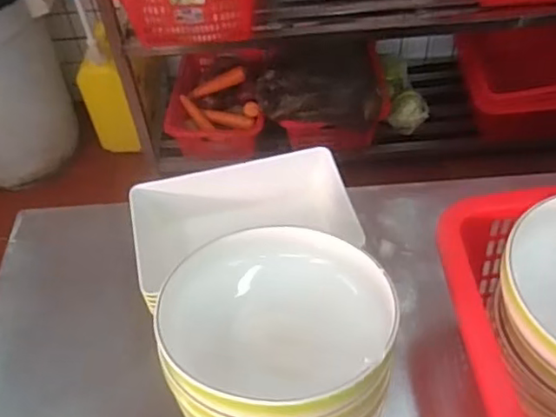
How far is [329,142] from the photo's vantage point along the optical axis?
1.918m

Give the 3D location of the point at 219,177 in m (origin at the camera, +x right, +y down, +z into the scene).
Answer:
(-0.087, -0.043, 0.901)

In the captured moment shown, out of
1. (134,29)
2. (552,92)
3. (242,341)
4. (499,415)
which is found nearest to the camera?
(499,415)

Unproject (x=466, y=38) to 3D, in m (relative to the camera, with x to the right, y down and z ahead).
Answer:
(0.614, -0.549, 2.056)

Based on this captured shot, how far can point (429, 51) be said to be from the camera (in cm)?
234.1

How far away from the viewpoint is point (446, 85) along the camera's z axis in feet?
7.368

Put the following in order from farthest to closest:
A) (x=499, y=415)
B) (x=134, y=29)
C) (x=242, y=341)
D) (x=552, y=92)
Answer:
(x=552, y=92)
(x=134, y=29)
(x=242, y=341)
(x=499, y=415)

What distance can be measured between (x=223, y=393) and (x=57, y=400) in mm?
258

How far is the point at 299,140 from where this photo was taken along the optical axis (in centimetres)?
193.9

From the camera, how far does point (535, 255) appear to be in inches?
26.97

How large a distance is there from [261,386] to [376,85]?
1.408m

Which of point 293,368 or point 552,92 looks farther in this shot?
point 552,92

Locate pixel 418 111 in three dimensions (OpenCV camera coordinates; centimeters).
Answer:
(46.7, -31.7, 207.5)

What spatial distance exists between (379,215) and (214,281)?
417 millimetres

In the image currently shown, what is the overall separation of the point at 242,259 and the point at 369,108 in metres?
1.332

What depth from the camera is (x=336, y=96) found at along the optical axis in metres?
1.872

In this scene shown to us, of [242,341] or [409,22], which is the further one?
[409,22]

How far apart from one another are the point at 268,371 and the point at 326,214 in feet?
1.154

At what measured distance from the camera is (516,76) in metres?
2.037

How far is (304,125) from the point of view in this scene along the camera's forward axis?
6.300 ft

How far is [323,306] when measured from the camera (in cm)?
63.2

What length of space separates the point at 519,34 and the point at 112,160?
1411mm

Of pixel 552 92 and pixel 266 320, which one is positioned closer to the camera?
pixel 266 320
